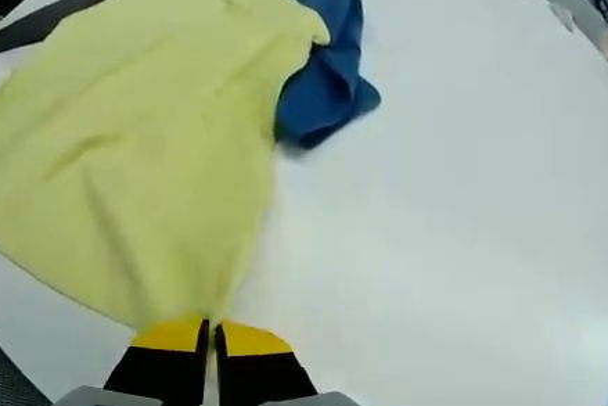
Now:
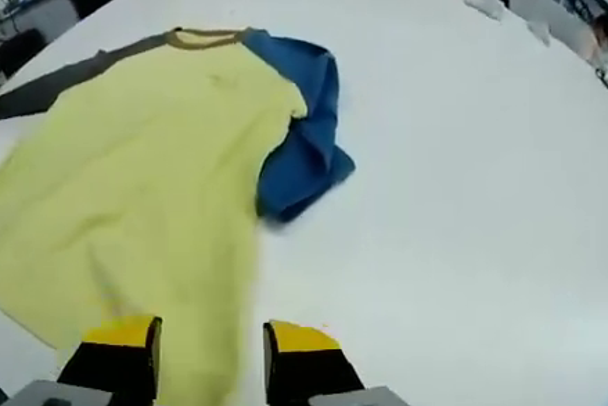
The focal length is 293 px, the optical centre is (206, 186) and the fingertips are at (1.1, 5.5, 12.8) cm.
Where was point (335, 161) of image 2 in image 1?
[360, 91]
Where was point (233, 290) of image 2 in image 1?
[243, 219]
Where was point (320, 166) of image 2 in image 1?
[344, 95]
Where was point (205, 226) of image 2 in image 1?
[215, 149]
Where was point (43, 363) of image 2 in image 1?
[36, 302]
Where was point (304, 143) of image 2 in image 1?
[326, 70]
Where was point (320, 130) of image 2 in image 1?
[343, 60]
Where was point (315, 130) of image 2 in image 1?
[338, 59]
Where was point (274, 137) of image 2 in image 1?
[294, 62]
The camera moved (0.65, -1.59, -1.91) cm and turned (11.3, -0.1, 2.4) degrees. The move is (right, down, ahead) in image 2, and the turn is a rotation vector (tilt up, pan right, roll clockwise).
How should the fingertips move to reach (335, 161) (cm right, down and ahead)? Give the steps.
Match in image 1: (360, 91)
Lens distortion: too large to triangulate
Estimated depth ≈ 20.9 cm
Right of the camera ≈ 10.0 cm
Down from the camera ≈ -1.9 cm
Offset = (right, down, depth) − fingertips = (10.0, -1.9, 20.9) − (1.1, 5.5, 12.8) = (8.9, -7.4, 8.1) cm
If I closed now, would that point be between the fingertips? no
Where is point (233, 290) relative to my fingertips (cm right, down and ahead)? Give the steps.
Match in image 1: (243, 219)
Lens distortion: small
Corrected for the turn = (243, 219) rotated by (-11.3, 0.1, -2.4) degrees = (248, 278)
Parallax in x = 248 − 233 = 15 px
Pixels from centre = 248 − 206 = 42 px
Depth = (focal length × move right − pixels from centre × move ahead) / parallax = (293 × 0.65 − 42 × (-1.91)) / 15 = (190.45 − (-80.22)) / 15 = 270.67 / 15 = 18.0 cm
Right of the camera ≈ 1.8 cm
Down from the camera ≈ 6.7 cm
Offset = (right, down, depth) − fingertips = (1.8, 6.7, 18.0) − (1.1, 5.5, 12.8) = (0.7, 1.2, 5.2) cm
If I closed now, would that point be between the fingertips? no
